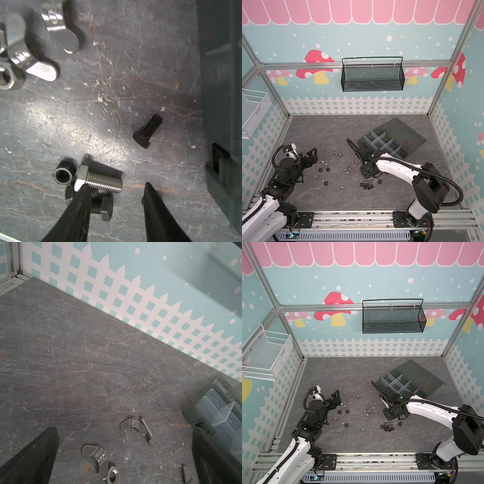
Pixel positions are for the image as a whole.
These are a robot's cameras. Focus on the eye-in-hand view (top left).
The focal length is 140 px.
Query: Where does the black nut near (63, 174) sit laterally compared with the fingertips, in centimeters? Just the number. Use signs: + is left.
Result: 5.8
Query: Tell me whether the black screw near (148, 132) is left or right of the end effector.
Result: right
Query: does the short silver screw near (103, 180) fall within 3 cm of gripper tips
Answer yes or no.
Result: no
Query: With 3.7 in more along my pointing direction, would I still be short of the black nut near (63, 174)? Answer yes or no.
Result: no
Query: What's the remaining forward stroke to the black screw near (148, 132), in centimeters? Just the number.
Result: 4.8
